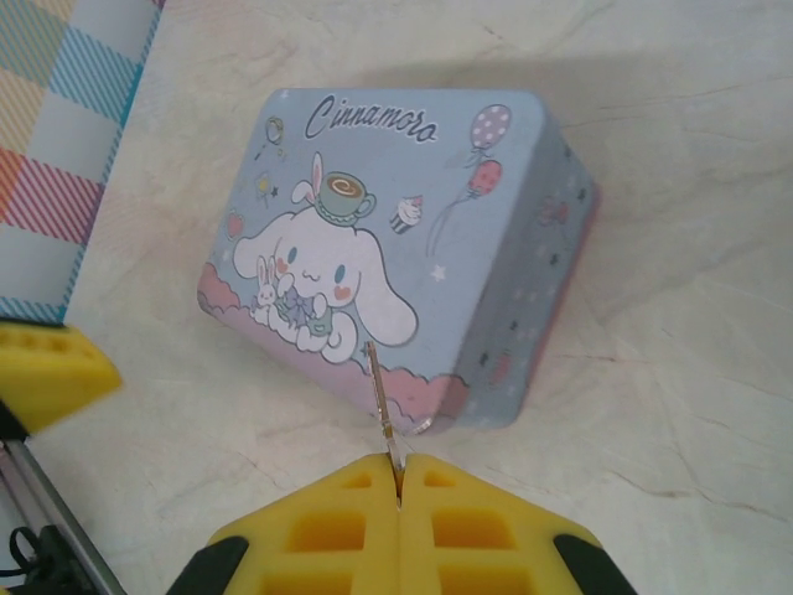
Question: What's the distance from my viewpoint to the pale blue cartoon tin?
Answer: 0.187 m

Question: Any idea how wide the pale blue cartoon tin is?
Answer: 0.127 m

